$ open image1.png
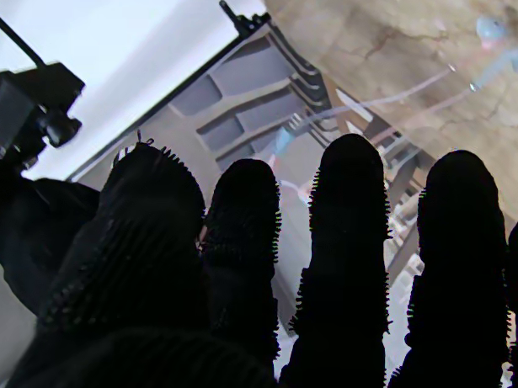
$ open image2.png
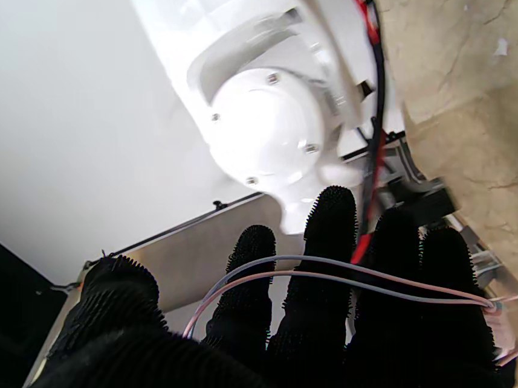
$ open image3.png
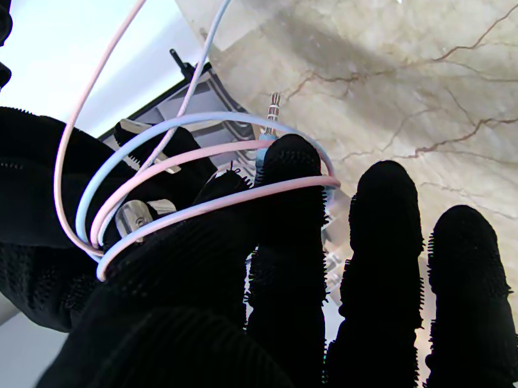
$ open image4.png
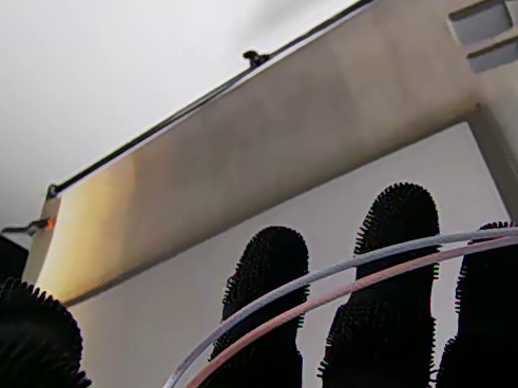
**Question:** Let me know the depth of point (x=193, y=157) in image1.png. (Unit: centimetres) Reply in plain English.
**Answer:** The camera is separated from point (x=193, y=157) in image1.png by 98 cm.

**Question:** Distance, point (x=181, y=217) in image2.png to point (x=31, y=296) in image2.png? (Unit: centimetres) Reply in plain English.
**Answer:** Going straight from point (x=181, y=217) in image2.png to point (x=31, y=296) in image2.png covers 119 cm.

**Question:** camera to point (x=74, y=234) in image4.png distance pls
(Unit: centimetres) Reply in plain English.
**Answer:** The distance from the camera to point (x=74, y=234) in image4.png is 118 cm.

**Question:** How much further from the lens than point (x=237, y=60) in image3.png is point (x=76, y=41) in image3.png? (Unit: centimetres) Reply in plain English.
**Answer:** Taking point (x=237, y=60) in image3.png as the reference, point (x=76, y=41) in image3.png is farther away by 76 cm.

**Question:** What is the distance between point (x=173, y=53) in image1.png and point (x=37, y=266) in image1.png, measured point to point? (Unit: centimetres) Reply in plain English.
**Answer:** The 3D distance between point (x=173, y=53) in image1.png and point (x=37, y=266) in image1.png comes to 153 cm.

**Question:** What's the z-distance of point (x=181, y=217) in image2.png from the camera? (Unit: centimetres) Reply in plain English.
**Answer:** The range from the camera to point (x=181, y=217) in image2.png is 198 cm.

